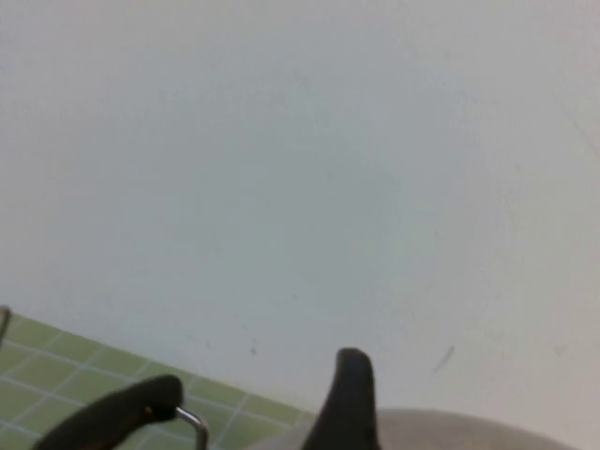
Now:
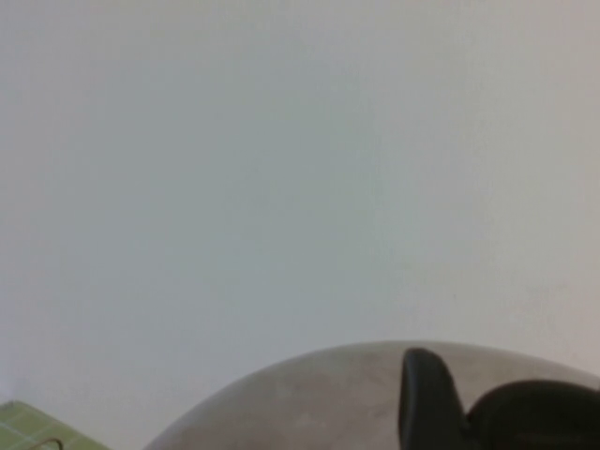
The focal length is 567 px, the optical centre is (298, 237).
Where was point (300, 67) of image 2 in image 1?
out of view
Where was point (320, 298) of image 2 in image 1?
[228, 49]
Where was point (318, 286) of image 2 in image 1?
[225, 30]
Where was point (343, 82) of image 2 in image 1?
out of view
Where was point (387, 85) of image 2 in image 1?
out of view
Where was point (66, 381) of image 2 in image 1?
out of view
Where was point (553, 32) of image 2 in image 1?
out of view
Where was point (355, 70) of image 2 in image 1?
out of view
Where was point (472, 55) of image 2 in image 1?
out of view
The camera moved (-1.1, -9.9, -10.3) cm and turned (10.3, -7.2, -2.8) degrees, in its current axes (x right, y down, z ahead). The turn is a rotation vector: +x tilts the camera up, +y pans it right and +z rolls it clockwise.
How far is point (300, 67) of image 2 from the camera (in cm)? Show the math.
Same point in image 1: out of view, so can't triangulate
Depth ≈ 40.8 cm
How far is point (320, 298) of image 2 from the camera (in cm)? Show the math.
Same point in image 1: (228, 49)
Lens distortion: small
Without the rotation = (228, 49) rotated by (-10.3, 7.2, 2.8) degrees = (308, 156)
Shift in y = 156 - 298 = -142 px
Pixels from centre = 156 - 237 = -81 px
Depth = (focal length * move down - pixels from centre * move ahead) / shift = (567 * (-9.9) - (-81) * (-10.3)) / (-142) = (-5613.3 - 834.3) / (-142) = -6447.6 / (-142) = 45.4 cm
